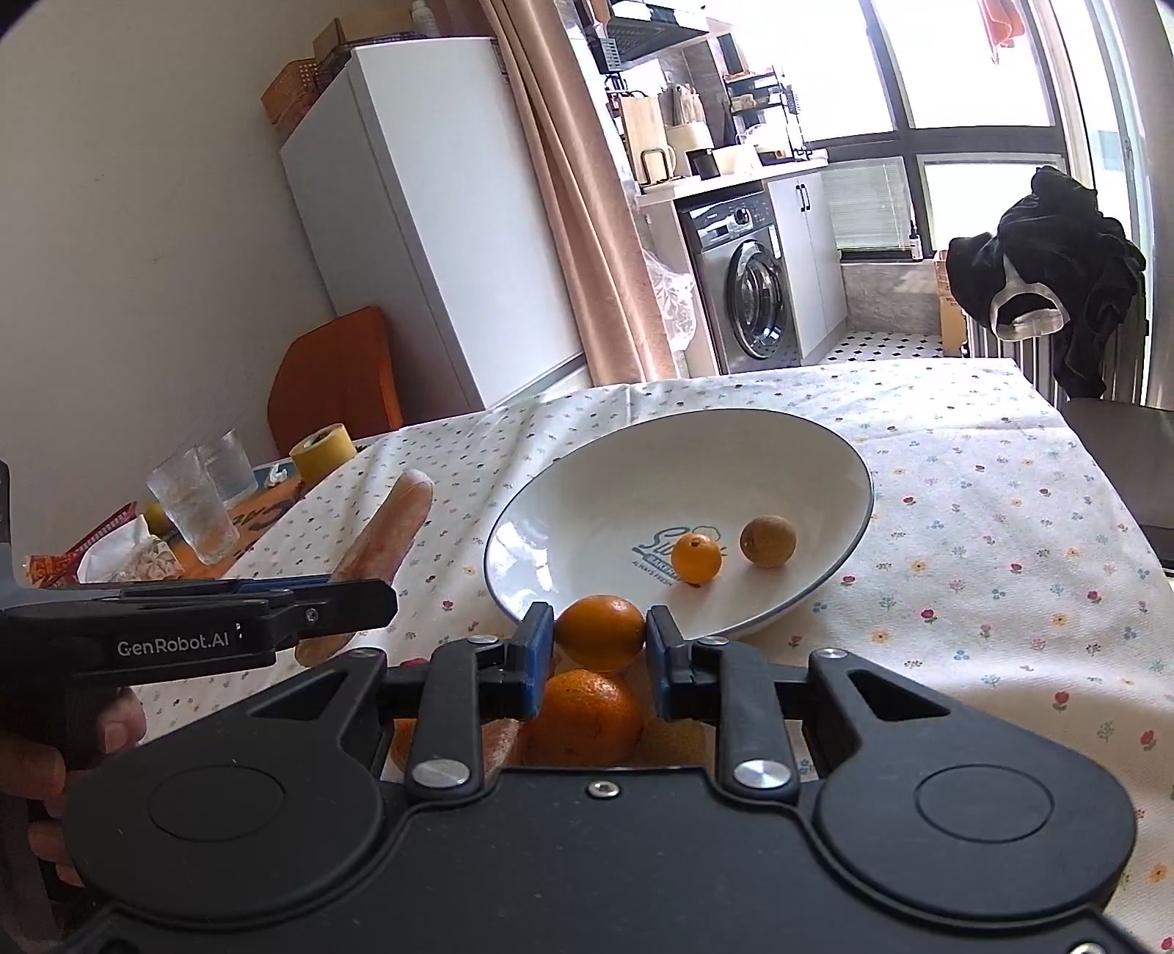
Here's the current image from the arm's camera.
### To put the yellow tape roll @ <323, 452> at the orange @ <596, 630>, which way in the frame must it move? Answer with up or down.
down

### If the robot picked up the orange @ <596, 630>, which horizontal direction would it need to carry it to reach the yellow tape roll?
left

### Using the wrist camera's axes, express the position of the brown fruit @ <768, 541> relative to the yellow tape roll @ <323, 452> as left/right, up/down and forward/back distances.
41.0 centimeters right, 6.5 centimeters down and 33.6 centimeters back

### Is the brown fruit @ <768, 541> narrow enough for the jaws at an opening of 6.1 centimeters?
yes

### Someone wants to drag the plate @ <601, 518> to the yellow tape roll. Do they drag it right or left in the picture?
left

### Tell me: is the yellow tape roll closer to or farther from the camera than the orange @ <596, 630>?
farther

